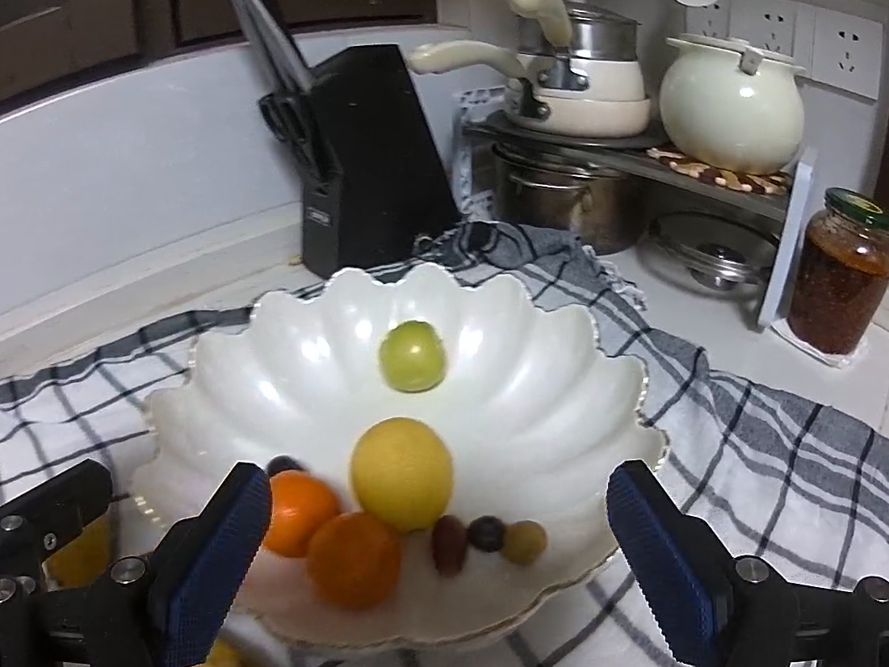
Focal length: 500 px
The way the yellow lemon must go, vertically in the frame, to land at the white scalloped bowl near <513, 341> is up.
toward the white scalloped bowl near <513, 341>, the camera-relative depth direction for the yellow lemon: farther
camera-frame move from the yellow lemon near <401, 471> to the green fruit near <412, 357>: 0.000m to the right, 0.050m up and 0.098m forward
